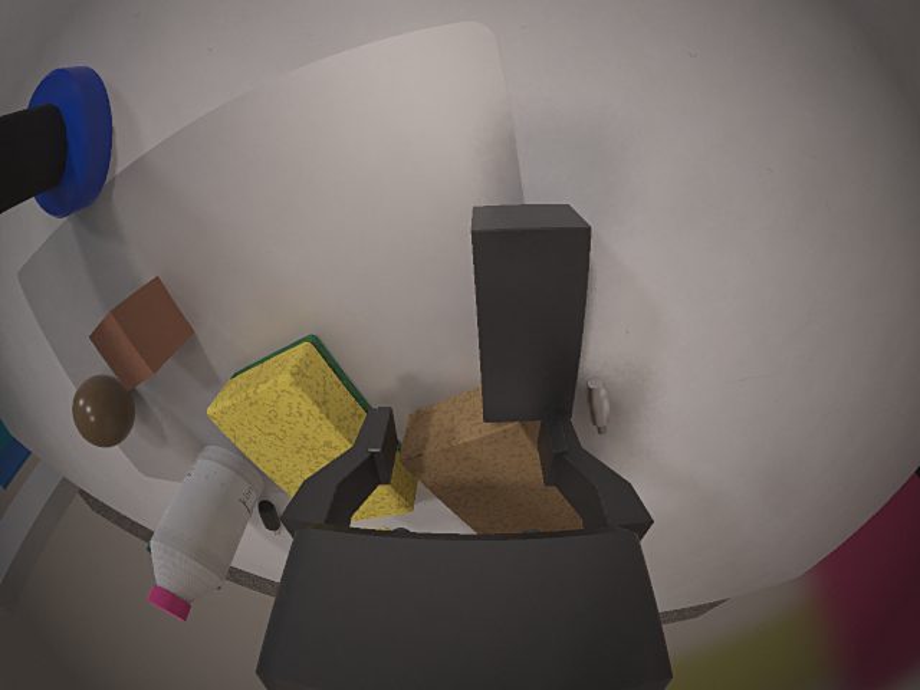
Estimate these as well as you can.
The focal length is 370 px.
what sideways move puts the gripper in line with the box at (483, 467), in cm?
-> right by 0.8 cm
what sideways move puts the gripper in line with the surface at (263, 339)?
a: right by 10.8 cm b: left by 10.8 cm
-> b: left by 10.8 cm
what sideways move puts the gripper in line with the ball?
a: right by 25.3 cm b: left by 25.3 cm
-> b: left by 25.3 cm
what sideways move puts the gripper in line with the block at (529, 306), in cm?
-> right by 2.0 cm
